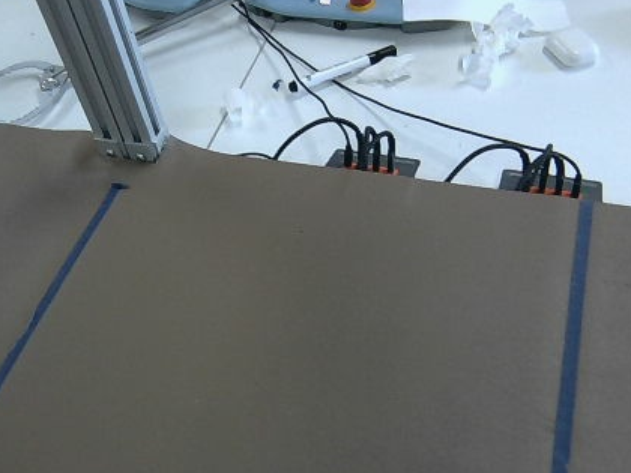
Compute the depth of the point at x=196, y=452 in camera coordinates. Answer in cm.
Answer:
~46.3 cm.
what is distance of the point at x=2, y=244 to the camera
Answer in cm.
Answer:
~60.3 cm.
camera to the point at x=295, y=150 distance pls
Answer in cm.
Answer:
~79.3 cm.
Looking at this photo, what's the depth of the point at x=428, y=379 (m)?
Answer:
~0.486 m.
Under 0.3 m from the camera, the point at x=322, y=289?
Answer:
No.
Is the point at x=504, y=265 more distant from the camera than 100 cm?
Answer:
No.
